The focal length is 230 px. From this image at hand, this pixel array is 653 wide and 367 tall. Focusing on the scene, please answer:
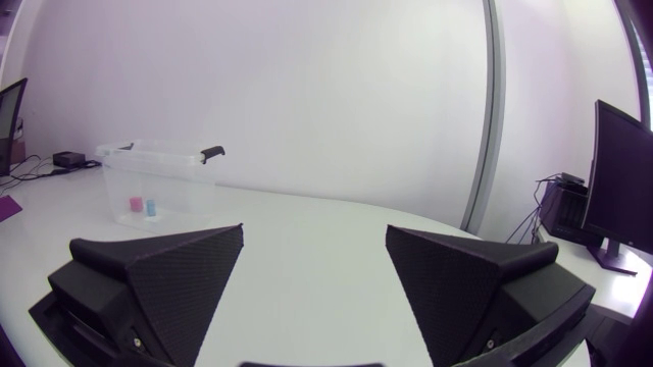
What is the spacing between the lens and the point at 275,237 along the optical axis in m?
0.491

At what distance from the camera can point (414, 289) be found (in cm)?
8.3

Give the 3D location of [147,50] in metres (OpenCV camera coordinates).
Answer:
(-0.678, -0.485, 0.646)

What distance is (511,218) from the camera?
2.971 ft

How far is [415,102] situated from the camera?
2.432 ft

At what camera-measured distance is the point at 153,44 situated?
0.642 m

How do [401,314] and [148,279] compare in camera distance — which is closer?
[148,279]

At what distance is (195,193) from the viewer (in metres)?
0.392

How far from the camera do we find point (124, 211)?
37.8 cm

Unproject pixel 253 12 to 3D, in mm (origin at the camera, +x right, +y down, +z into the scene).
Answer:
(-220, -550, 643)

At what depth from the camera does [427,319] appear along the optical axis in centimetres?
7.0

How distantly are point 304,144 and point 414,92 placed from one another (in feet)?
1.410

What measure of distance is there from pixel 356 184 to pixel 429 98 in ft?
1.350

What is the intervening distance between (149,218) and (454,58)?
3.551ft

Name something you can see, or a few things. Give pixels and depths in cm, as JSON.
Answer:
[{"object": "container", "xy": [154, 177], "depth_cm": 35.9}]

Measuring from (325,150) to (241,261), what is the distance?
0.484 m

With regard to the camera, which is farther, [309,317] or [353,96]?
[353,96]
